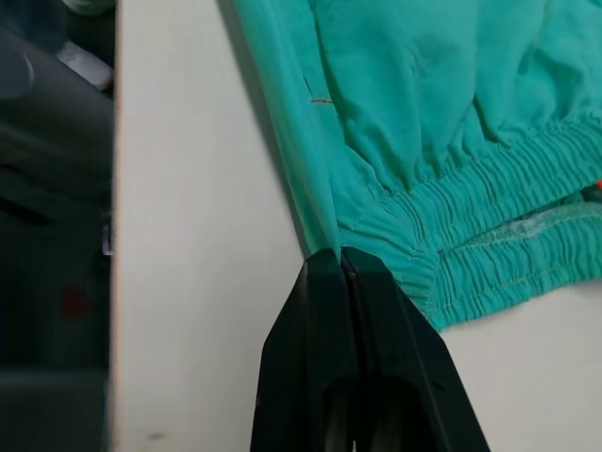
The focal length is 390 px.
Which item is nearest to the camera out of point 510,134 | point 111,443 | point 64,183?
point 111,443

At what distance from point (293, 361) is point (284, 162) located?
2.42 inches

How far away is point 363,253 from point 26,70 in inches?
10.75

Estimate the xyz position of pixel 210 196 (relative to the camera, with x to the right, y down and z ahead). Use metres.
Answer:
(-0.026, -0.009, 0.109)

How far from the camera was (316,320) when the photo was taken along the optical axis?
6.6 centimetres

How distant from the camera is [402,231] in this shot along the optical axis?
106 mm

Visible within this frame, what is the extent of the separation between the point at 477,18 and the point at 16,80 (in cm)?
26.8

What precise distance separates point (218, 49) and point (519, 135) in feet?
0.329

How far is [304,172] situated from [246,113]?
0.092 ft

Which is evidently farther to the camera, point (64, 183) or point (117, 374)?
point (64, 183)

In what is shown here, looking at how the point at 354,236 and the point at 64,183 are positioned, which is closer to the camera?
the point at 354,236

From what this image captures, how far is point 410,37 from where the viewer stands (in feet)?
0.370

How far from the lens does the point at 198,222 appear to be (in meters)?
0.107

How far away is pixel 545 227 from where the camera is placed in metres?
0.119

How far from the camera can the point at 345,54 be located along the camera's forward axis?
0.114 meters

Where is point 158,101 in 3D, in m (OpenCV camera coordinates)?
(-0.043, -0.038, 0.115)

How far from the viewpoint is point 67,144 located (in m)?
0.293

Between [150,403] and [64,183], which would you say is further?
[64,183]

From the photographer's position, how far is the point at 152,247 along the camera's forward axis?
0.339 feet

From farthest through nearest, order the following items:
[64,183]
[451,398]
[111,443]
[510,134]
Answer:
[64,183] > [510,134] > [111,443] > [451,398]

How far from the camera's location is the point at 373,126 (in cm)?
11.0

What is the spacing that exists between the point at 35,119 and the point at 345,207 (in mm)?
260

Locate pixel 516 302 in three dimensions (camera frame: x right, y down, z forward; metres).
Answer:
(0.065, 0.023, 0.114)
